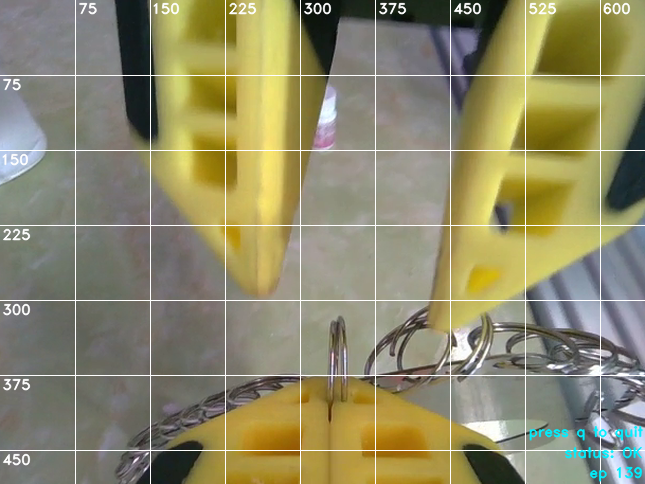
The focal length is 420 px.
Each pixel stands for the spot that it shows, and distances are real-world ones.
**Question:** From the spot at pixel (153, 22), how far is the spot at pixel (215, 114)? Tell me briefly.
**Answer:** roughly 0.017 m

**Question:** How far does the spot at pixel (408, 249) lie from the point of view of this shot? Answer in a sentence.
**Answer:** That's 0.305 m.

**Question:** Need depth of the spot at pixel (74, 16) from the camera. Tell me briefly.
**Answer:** Roughly 0.522 m from the viewpoint.

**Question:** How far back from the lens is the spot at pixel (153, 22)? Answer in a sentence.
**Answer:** Its depth is about 0.067 m.

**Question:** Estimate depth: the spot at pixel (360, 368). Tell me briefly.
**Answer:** 0.249 m from the camera.

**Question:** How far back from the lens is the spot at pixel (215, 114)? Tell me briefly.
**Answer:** 0.071 m, roughly.

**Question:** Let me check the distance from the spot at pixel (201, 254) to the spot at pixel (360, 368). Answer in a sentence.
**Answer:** My estimate is 0.137 m.

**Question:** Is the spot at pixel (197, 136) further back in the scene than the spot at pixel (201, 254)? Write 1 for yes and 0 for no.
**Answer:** 0

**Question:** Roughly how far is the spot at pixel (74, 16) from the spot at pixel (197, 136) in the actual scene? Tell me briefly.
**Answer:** Somewhere around 0.595 m.

